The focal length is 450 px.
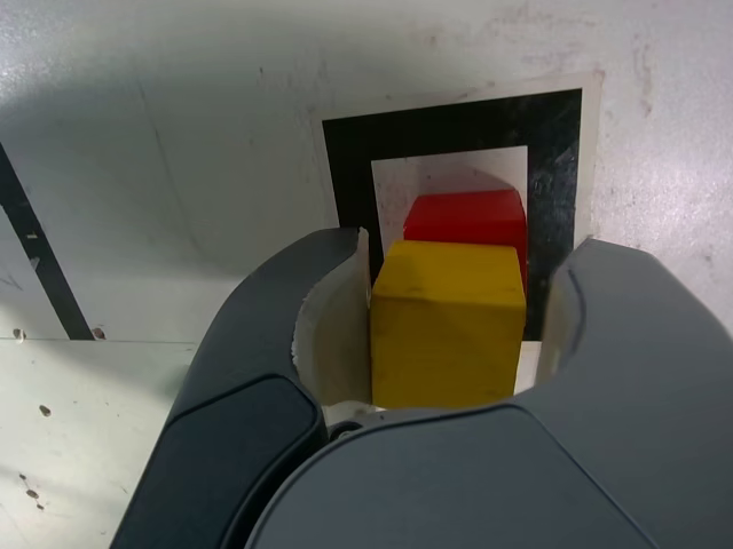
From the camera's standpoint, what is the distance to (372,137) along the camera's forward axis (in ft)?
0.594

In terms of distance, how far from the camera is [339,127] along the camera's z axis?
182 mm

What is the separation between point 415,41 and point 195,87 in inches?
3.71

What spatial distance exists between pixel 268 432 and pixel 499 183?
0.474ft

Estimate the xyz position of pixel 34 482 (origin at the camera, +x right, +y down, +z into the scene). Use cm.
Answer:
(-27.2, 17.2, 36.7)

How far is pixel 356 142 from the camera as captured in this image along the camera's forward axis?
183mm

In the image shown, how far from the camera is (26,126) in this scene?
0.216 metres

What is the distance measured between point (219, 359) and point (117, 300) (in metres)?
0.209

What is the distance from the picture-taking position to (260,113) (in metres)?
0.187

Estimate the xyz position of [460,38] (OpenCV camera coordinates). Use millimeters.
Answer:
(35, -85, 158)

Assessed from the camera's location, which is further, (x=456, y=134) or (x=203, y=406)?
(x=456, y=134)

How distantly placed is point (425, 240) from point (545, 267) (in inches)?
2.64

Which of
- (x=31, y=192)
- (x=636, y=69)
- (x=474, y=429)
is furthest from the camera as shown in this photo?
(x=31, y=192)

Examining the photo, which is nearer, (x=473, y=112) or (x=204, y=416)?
(x=204, y=416)

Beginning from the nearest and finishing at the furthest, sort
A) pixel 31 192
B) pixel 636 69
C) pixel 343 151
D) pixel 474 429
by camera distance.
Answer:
pixel 474 429 → pixel 636 69 → pixel 343 151 → pixel 31 192

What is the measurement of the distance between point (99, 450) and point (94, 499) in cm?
6.7

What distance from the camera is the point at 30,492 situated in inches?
14.81

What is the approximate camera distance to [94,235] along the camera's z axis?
0.237 meters

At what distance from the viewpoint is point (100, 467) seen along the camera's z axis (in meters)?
0.335

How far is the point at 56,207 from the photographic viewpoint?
23.4 centimetres

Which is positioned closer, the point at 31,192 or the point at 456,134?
the point at 456,134

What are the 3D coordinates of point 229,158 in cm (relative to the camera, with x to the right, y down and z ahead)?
(-6.0, -5.2, 19.9)

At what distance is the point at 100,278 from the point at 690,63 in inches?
11.22
